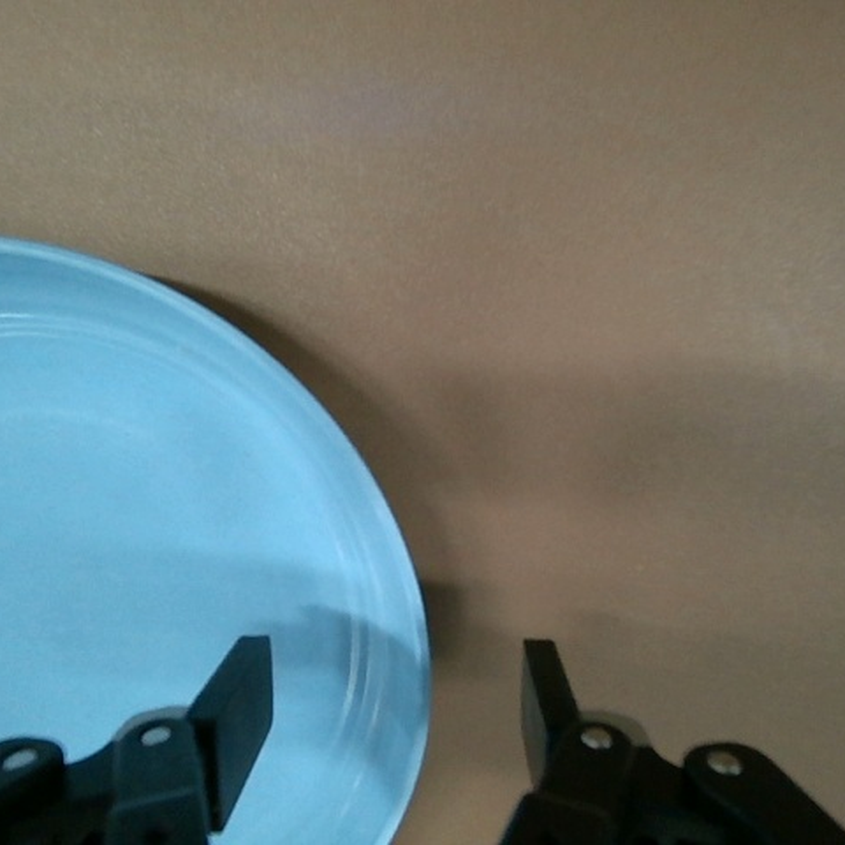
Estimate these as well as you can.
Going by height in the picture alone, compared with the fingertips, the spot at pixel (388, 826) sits lower.
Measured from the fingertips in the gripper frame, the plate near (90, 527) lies 0.080 m to the left, 0.032 m up and 0.014 m forward.
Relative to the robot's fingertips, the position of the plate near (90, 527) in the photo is higher.
